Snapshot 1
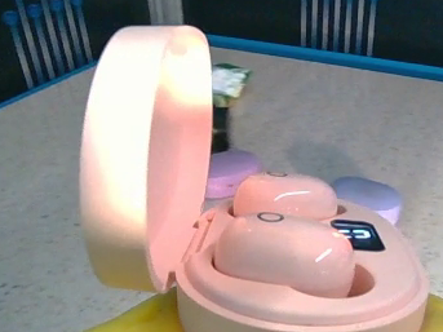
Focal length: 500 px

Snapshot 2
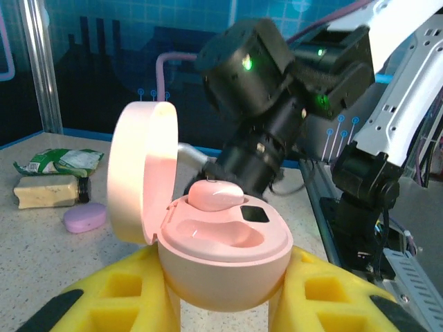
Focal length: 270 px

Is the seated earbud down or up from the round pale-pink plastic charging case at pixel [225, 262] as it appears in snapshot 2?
up
